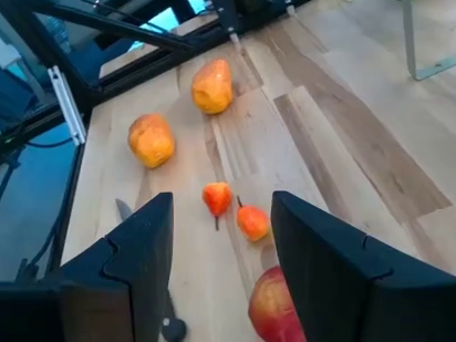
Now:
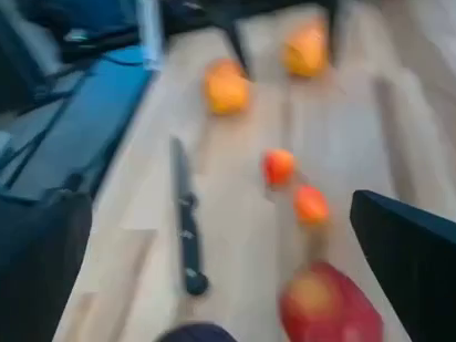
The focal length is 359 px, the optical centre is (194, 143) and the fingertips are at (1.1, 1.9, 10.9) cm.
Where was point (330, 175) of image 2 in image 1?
[262, 191]
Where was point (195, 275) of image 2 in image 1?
[170, 322]
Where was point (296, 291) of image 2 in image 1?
[259, 298]
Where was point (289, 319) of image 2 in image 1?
[263, 328]
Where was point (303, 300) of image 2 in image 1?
[269, 302]
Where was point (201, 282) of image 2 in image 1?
[180, 328]
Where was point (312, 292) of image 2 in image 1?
[275, 291]
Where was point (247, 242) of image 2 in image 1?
[210, 275]
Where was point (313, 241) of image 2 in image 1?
[265, 252]
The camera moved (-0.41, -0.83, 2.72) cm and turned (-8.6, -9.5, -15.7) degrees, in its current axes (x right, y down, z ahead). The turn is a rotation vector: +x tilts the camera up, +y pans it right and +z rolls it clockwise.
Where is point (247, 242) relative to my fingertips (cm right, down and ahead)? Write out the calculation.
Match in image 1: (210, 275)
Lens distortion: small
Corrected for the turn = (210, 275) rotated by (8.6, 9.5, 15.7) degrees = (240, 226)
Parallax in y = 226 - 242 = -16 px
Pixels from centre = 226 - 143 = 83 px
Depth = (focal length * move down - pixels from centre * move ahead) / parallax = (359 * (-0.83) - 83 * 2.72) / (-16) = (-297.97 - 225.76) / (-16) = -523.73 / (-16) = 32.7 cm
Right of the camera = (x - centre x) * depth / focal length = (247 - 194) * 32.7 / 359 = 4.8 cm
Down from the camera = (y - centre y) * depth / focal length = (242 - 143) * 32.7 / 359 = 9.0 cm
From the fingertips = (right, down, depth) - fingertips = (4.8, 9.0, 32.7) - (1.1, 1.9, 10.9) = (3.7, 7.1, 21.8) cm
Between the fingers? no
